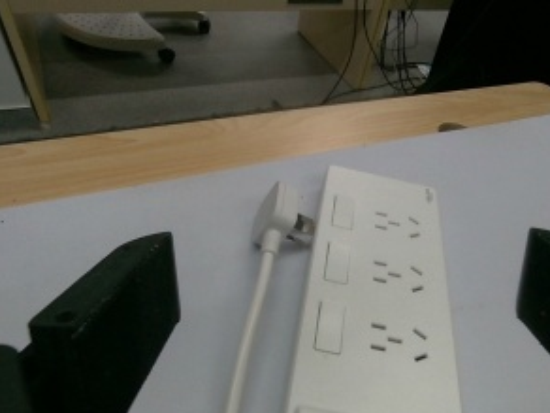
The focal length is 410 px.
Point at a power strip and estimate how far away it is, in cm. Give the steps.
Pixel: (377, 312)
Endpoints: (302, 309), (449, 309)
Size in pixels = 449 - 302 = 147 px
Physical size ≈ 8.7 cm
Depth = focal length * physical size / size in pixels = 410 * 8.7 / 147 = 24.3 cm
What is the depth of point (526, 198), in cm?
36.4
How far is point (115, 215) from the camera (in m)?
0.276
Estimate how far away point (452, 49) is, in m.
1.307
